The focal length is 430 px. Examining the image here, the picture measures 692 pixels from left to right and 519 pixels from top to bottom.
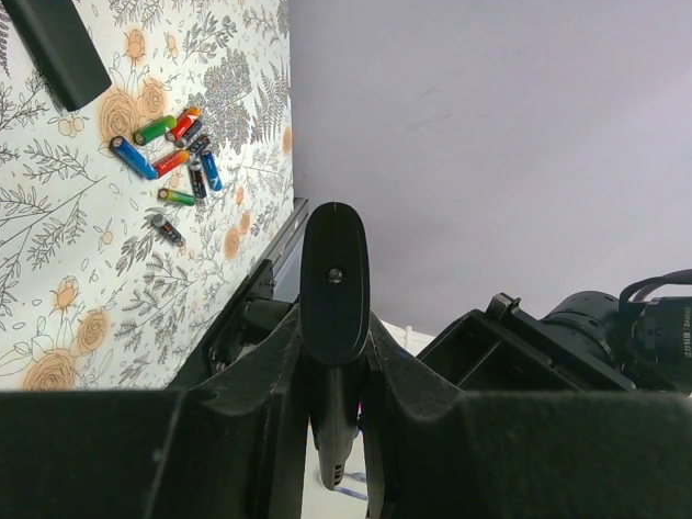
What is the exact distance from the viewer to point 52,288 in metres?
0.248

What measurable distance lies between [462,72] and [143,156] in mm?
470

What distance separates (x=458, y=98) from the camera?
0.628m

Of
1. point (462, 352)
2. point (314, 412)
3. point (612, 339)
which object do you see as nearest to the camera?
point (314, 412)

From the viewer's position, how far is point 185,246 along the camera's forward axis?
1.288 feet

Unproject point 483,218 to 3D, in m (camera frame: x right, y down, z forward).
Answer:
(0.229, -0.068, 0.723)

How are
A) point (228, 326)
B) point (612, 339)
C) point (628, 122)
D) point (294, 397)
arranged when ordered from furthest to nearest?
point (628, 122), point (228, 326), point (612, 339), point (294, 397)

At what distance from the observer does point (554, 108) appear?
60.9 centimetres

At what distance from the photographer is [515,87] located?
0.605 metres

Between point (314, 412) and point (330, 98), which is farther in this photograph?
point (330, 98)

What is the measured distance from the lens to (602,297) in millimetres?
297

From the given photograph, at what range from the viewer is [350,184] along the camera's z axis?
73.6 cm

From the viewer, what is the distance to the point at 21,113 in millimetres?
215

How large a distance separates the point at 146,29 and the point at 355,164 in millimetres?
443

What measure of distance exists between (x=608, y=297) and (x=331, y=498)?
43.9 centimetres

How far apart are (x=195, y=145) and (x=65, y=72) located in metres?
0.147

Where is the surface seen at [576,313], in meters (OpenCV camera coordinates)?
(0.149, 0.035, 0.279)

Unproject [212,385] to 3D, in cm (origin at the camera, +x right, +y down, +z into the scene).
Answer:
(-2.4, 2.3, 7.8)

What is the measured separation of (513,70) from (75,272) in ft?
1.921

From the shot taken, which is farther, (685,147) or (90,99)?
(685,147)

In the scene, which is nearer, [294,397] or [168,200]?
[294,397]

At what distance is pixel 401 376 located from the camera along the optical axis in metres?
0.084

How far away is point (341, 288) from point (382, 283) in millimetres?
757
